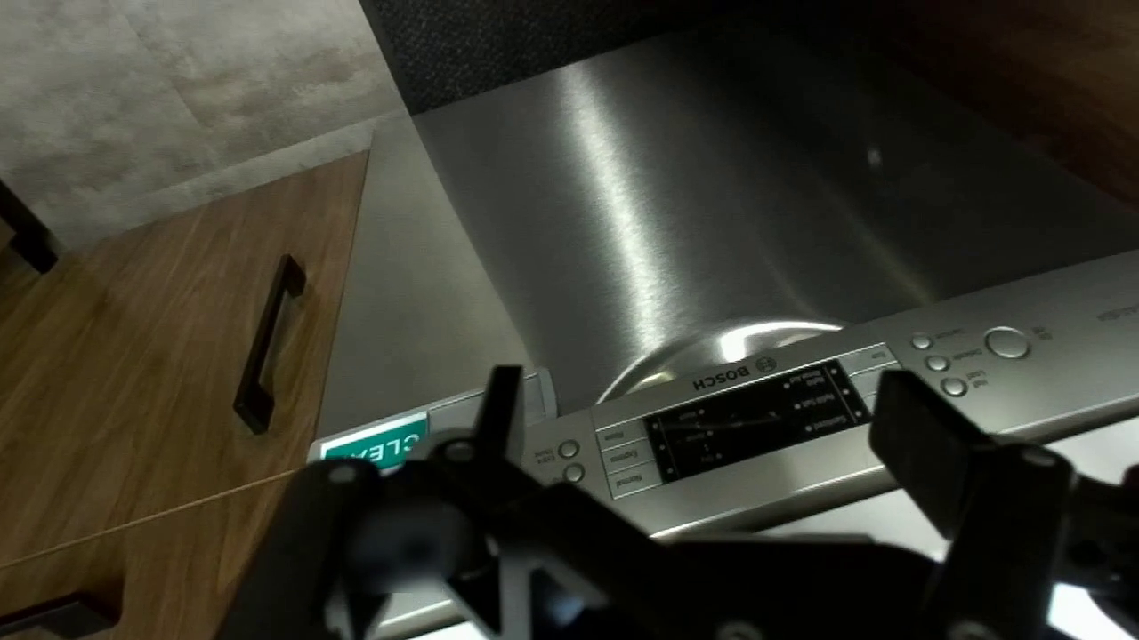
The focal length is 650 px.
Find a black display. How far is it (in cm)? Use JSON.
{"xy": [755, 423], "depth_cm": 37.5}
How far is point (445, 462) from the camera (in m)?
0.11
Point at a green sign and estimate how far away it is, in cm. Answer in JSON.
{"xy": [377, 442], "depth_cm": 44.8}
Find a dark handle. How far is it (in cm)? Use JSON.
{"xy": [265, 339], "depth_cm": 57.5}
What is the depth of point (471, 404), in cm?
44.9
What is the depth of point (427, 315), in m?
0.55
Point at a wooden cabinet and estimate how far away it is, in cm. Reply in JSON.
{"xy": [188, 355], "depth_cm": 64.4}
